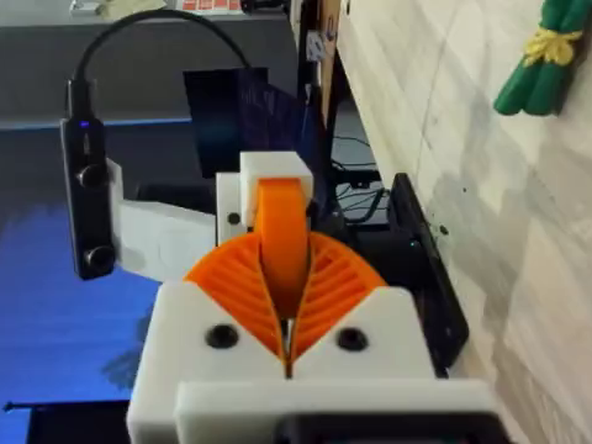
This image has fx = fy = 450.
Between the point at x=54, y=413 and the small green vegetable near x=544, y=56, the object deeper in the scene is the point at x=54, y=413.
